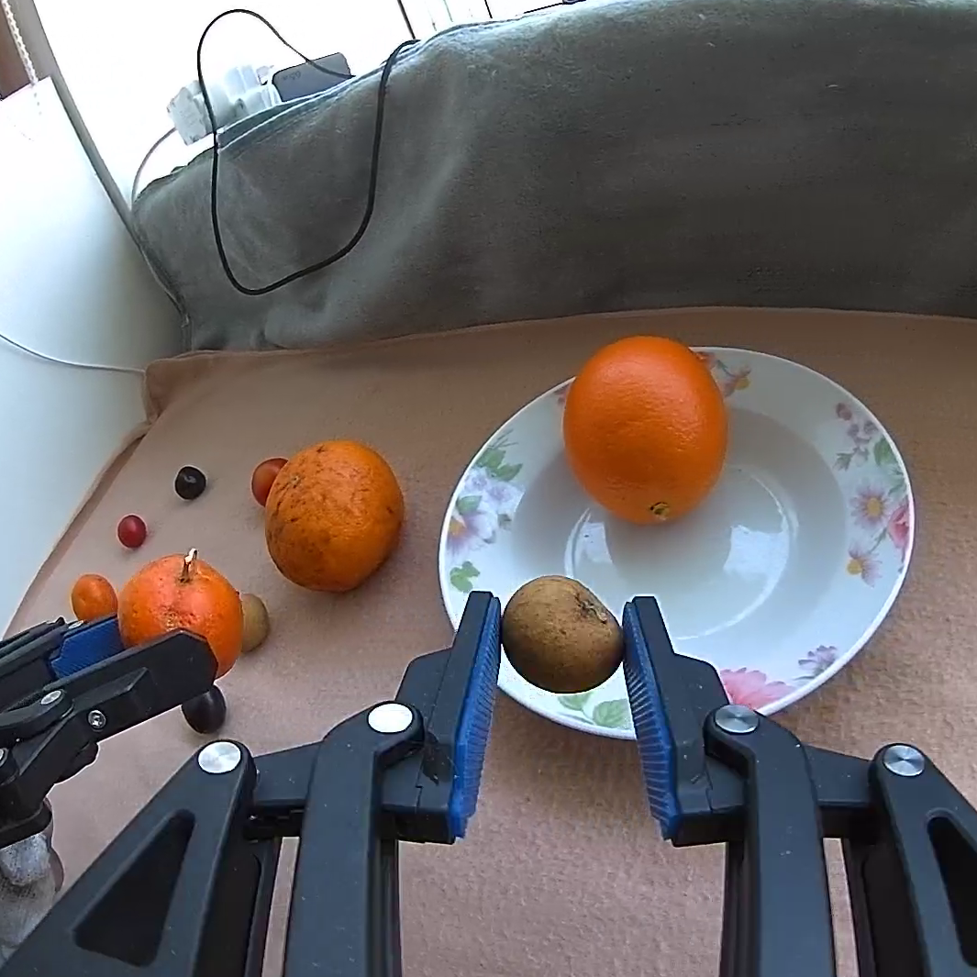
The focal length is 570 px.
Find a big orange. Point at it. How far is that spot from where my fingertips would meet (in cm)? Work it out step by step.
Where the fingertips would meet: at (560, 623), depth ≈ 12.9 cm
Big orange: at (645, 429), depth ≈ 19.5 cm
Ahead = object depth − fingertip depth = 19.5 − 12.9 = 6.6 cm
Right of the fingertips ≈ 3.0 cm
Down from the fingertips ≈ -5.0 cm
Straight-line distance = √(ahead² + right² + down²) = √(6.6² + 3.0² + (-5.0)²) = 8.8 cm
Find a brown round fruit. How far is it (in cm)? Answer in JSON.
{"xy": [559, 636], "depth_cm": 10.8}
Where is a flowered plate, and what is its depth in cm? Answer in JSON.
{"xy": [788, 566], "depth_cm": 19.6}
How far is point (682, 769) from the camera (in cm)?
7.2
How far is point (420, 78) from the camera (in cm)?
24.6
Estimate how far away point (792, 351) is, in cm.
27.0
